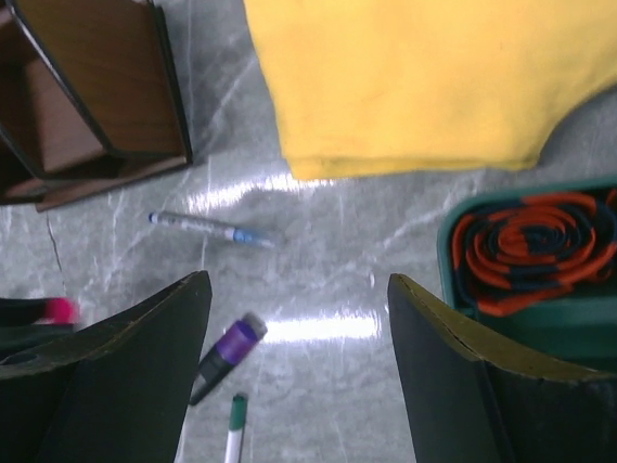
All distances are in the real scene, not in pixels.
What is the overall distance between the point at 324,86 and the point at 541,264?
0.587 ft

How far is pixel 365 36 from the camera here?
11.06 inches

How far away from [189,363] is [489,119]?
22.2cm

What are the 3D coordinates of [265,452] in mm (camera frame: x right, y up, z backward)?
(-40, -204, -393)

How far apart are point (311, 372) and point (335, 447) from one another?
0.225 feet

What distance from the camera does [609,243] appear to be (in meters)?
0.219

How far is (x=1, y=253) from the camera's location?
49.2 cm

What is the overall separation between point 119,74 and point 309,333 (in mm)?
251

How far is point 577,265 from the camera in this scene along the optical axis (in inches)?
9.12

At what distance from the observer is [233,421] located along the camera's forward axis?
1.285 feet

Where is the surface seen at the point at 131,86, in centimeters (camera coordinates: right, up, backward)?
(-13.4, 11.0, -32.2)

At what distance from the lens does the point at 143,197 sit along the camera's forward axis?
0.405 metres

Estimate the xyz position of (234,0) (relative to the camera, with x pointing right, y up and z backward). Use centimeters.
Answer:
(-6.0, 18.9, -34.5)

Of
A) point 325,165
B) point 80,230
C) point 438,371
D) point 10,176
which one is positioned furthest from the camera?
point 80,230

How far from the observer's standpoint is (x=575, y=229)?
0.239m

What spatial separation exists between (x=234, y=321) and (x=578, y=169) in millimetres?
294

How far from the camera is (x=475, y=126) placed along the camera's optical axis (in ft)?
0.850

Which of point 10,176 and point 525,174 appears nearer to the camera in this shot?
point 525,174

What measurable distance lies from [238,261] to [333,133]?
148mm

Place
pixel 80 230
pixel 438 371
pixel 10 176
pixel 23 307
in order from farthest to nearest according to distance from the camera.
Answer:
pixel 80 230 > pixel 10 176 > pixel 23 307 > pixel 438 371

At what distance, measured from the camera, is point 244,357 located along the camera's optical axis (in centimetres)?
38.7

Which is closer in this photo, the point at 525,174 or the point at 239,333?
the point at 525,174

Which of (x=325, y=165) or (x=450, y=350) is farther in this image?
(x=325, y=165)
